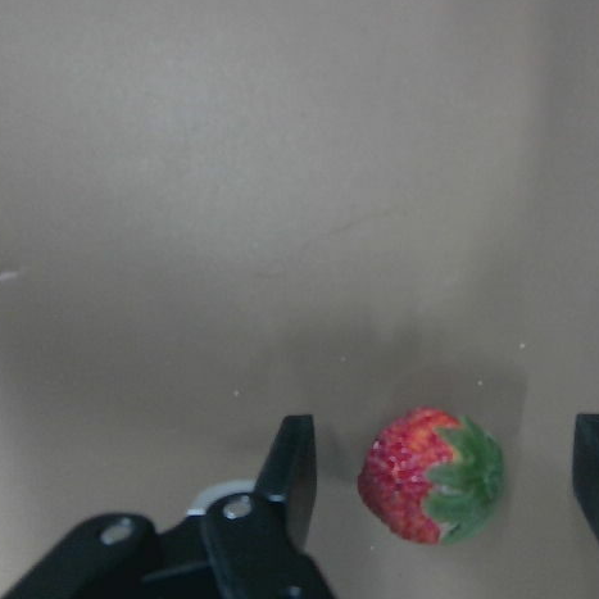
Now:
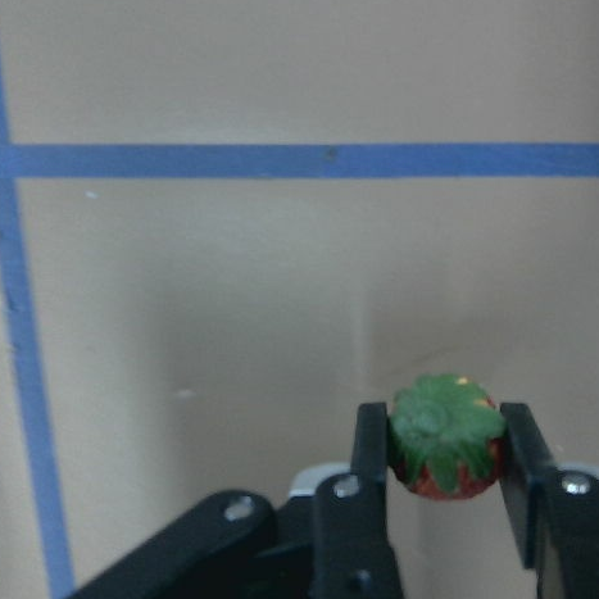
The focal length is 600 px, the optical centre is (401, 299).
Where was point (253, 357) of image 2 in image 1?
[103, 225]
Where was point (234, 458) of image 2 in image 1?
[90, 365]
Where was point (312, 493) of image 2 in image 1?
on the gripper
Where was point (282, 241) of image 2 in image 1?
[131, 50]
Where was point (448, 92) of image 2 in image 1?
out of view
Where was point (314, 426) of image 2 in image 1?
[198, 321]
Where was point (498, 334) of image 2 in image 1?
[446, 193]
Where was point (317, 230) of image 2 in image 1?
[182, 32]
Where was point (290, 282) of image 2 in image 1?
[148, 114]
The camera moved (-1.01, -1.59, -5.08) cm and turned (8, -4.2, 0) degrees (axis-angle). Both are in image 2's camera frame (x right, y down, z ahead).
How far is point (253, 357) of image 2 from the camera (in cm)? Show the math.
Match in image 1: (103, 225)
Lens distortion: small
With the camera's turn undone = (103, 225) rotated by (-8, 4.2, 0) degrees = (158, 310)
Parallax in x = 158 - 253 = -95 px
Pixels from centre = 158 - 401 = -243 px
Depth = (focal length · move right - pixels from centre · move ahead) / parallax = (600 · (-1.01) - (-243) · (-5.08)) / (-95) = (-606 - 1234.44) / (-95) = -1840.44 / (-95) = 19.4 cm
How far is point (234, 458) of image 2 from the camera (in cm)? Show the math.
Match in image 1: (90, 365)
Lens distortion: small
With the camera's turn undone = (90, 365) rotated by (-8, 4.2, 0) degrees = (137, 448)
Parallax in x = 137 - 234 = -97 px
Pixels from centre = 137 - 401 = -264 px
Depth = (focal length · move right - pixels from centre · move ahead) / parallax = (600 · (-1.01) - (-264) · (-5.08)) / (-97) = (-606 - 1341.12) / (-97) = -1947.12 / (-97) = 20.1 cm
